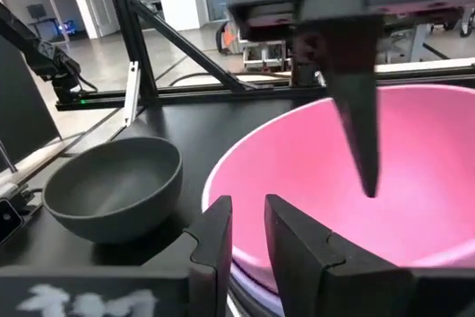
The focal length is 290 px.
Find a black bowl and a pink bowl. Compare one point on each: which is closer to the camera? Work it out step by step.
Black bowl: pixel (112, 192), depth: about 36.5 cm
Pink bowl: pixel (430, 224), depth: about 16.6 cm
Depths: 16.6 < 36.5
Closer: pink bowl
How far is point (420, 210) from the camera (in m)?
0.17
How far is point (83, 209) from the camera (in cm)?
33.6
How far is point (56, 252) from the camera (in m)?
0.33
